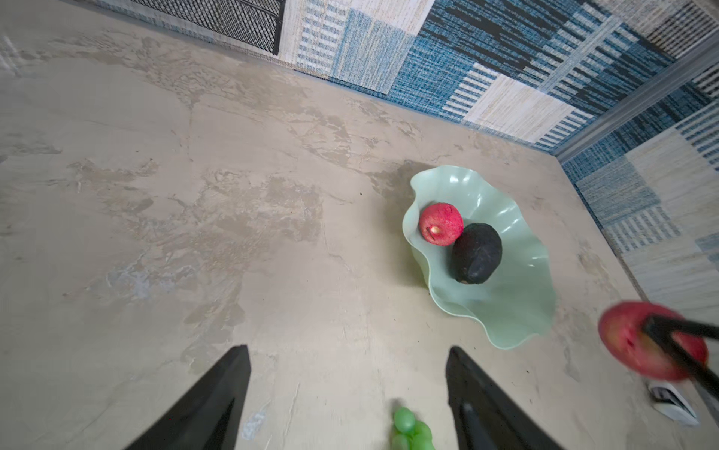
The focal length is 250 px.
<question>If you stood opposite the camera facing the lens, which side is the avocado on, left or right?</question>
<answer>Left.</answer>
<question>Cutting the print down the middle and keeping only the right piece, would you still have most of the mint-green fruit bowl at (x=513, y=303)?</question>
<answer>Yes.</answer>
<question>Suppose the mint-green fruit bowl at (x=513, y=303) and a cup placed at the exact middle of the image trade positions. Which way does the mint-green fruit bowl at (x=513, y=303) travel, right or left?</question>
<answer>Left.</answer>
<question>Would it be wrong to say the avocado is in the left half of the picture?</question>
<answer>Yes.</answer>
